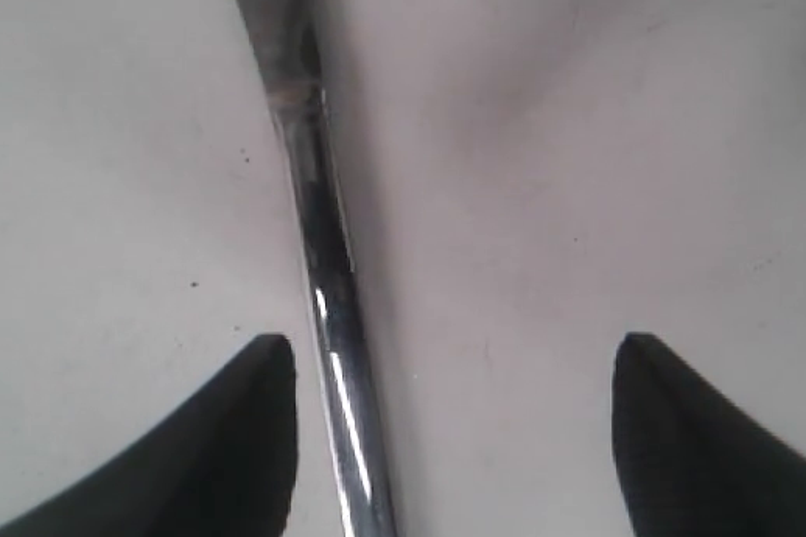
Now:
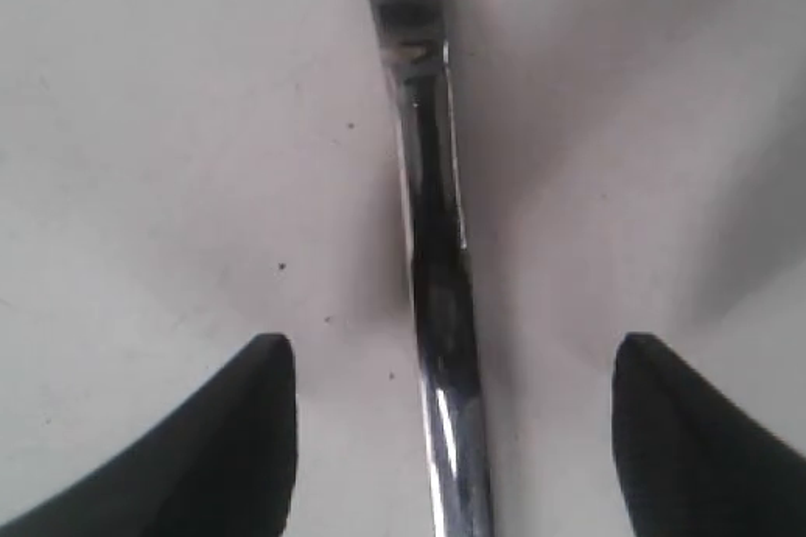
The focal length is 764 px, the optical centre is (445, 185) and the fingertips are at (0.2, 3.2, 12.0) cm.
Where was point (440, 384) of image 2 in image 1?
[339, 381]
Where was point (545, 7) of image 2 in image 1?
[410, 52]
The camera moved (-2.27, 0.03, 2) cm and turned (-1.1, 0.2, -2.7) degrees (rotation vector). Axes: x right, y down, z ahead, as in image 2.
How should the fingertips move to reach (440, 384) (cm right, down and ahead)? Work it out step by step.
Match in image 1: (339, 381)
Lens distortion: small
Without the rotation = (339, 381) rotated by (1.1, -0.2, 2.7) degrees = (328, 360)
Disparity in x = 328 - 440 = -112 px
Pixels from centre = 328 - 445 = -117 px
Depth = (focal length * move right - pixels from centre * move ahead) / disparity = (764 * (-2.27) - (-117) * 2) / (-112) = (-1734.28 - (-234)) / (-112) = -1500.28 / (-112) = 13.4 cm
Right of the camera = (x - centre x) * depth / focal length = (440 - 445) * 13.4 / 764 = -0.1 cm
Down from the camera = (y - centre y) * depth / focal length = (384 - 185) * 13.4 / 764 = 3.5 cm
Offset = (right, down, depth) - fingertips = (-0.1, 3.5, 13.4) - (0.2, 3.2, 12.0) = (-0.3, 0.3, 1.4) cm
Between the fingers? maybe
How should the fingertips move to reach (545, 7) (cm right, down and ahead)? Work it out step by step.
Match in image 1: (410, 52)
Lens distortion: small
Without the rotation = (410, 52) rotated by (1.1, -0.2, 2.7) degrees = (414, 35)
Disparity in x = 414 - 545 = -131 px
Pixels from centre = 414 - 445 = -31 px
Depth = (focal length * move right - pixels from centre * move ahead) / disparity = (764 * (-2.27) - (-31) * 2) / (-131) = (-1734.28 - (-62)) / (-131) = -1672.28 / (-131) = 12.8 cm
Right of the camera = (x - centre x) * depth / focal length = (545 - 445) * 12.8 / 764 = 1.7 cm
Down from the camera = (y - centre y) * depth / focal length = (7 - 185) * 12.8 / 764 = -3.0 cm
Offset = (right, down, depth) - fingertips = (1.7, -3.0, 12.8) - (0.2, 3.2, 12.0) = (1.5, -6.2, 0.8) cm
Between the fingers? no
